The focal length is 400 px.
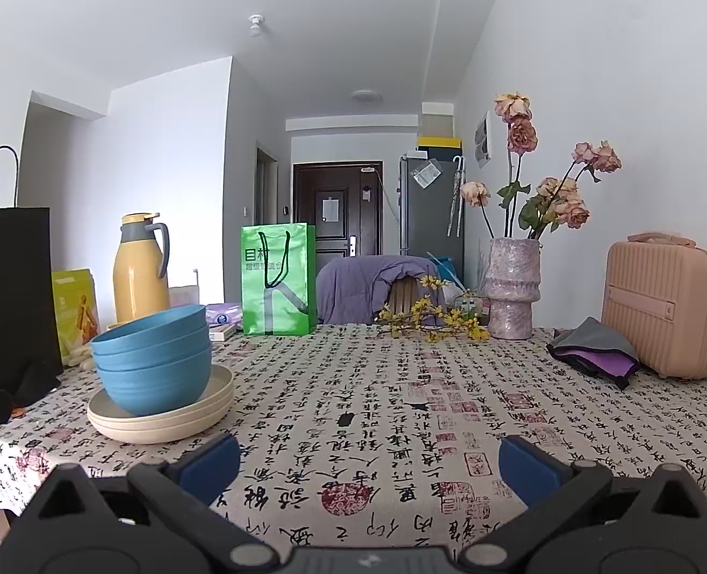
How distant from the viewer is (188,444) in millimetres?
398

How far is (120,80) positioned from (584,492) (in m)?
4.406

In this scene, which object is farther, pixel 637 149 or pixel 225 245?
pixel 225 245

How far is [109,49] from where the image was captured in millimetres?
2486

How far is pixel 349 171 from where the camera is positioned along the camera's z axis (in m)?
5.440

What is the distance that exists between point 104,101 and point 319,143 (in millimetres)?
2971

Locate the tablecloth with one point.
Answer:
(424, 413)

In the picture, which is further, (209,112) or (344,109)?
(344,109)

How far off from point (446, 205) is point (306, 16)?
2063mm

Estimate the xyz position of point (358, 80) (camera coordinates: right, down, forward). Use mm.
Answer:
(26, -2188, 3806)

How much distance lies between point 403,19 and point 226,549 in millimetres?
3309

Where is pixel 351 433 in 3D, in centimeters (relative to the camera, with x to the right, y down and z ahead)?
(-0.3, 16.7, 43.7)

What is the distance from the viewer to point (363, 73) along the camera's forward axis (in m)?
3.619

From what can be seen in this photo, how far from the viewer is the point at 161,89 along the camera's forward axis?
10.407 ft

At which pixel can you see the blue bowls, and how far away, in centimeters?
[152,359], 37.4 centimeters

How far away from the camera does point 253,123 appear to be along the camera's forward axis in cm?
387.0

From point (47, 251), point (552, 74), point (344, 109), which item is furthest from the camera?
point (344, 109)

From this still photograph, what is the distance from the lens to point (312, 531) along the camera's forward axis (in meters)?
0.293

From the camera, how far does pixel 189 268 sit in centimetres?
328.2
